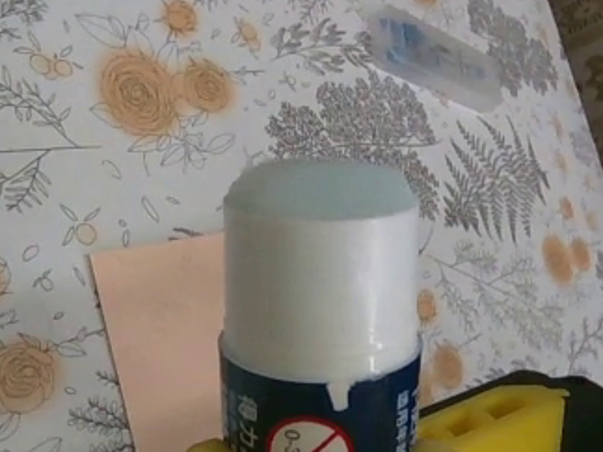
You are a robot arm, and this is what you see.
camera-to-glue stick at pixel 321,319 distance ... 78mm
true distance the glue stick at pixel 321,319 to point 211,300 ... 263mm
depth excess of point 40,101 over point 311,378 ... 231mm
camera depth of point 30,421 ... 272mm
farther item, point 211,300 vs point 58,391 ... Point 211,300
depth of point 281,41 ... 423mm
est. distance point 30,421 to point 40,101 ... 133mm
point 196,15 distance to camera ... 385mm
